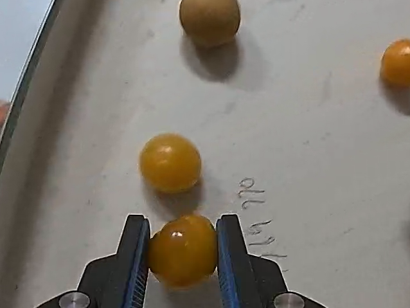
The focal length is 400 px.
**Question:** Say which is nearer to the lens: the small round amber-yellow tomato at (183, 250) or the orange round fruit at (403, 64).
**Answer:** small round amber-yellow tomato

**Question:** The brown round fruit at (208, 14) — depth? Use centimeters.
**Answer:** 15

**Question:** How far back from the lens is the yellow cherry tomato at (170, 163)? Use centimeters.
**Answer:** 13

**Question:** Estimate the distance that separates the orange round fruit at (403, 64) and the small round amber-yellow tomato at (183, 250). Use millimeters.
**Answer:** 123

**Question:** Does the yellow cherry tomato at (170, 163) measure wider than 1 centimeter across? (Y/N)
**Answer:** Y.

